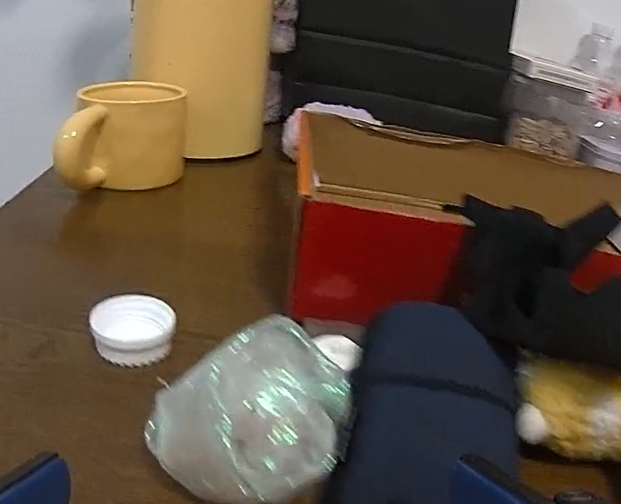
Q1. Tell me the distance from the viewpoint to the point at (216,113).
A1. 0.543 m

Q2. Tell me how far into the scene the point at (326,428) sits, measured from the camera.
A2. 0.185 m

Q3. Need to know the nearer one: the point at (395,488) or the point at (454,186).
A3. the point at (395,488)

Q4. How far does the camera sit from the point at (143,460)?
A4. 0.210 m

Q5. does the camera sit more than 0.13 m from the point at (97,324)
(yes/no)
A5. yes

